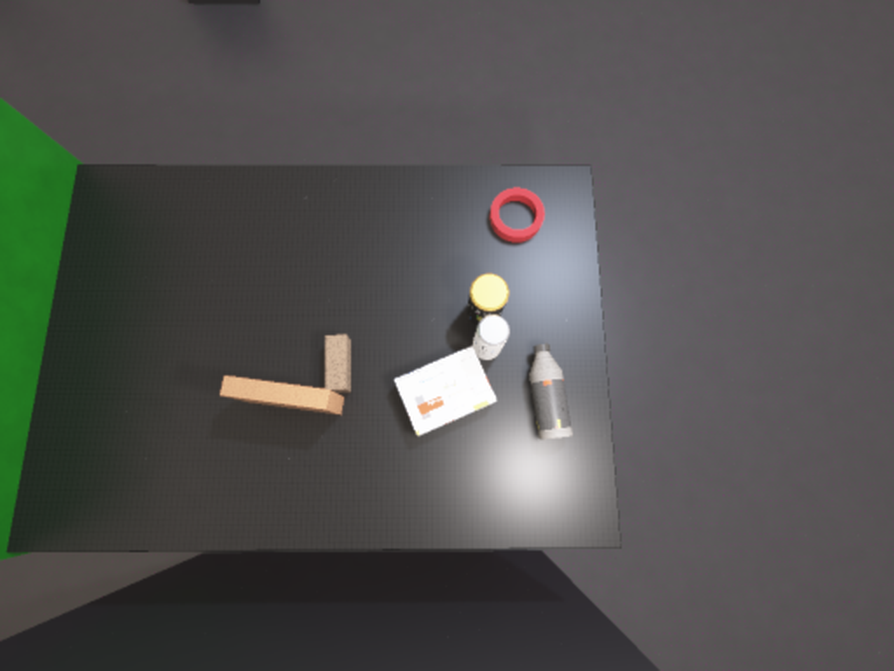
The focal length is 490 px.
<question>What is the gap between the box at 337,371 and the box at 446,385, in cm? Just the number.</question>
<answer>8.5</answer>
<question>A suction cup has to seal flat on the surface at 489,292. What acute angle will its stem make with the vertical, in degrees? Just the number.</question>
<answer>0</answer>
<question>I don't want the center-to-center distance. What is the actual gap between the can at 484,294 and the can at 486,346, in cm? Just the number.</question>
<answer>1.0</answer>
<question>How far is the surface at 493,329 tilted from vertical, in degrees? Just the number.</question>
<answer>90</answer>
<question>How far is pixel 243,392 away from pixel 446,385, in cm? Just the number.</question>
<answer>33.3</answer>
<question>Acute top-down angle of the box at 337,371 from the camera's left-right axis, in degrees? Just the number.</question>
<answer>87</answer>
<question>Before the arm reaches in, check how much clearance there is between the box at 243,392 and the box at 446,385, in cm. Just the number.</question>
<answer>10.0</answer>
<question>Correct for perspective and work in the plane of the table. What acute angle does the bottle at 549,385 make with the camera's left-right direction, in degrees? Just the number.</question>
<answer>84</answer>
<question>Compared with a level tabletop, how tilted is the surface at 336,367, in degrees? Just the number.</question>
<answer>2</answer>
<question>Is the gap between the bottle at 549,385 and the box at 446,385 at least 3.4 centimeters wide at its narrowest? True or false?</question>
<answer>true</answer>
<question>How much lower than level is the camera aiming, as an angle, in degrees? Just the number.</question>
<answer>77</answer>
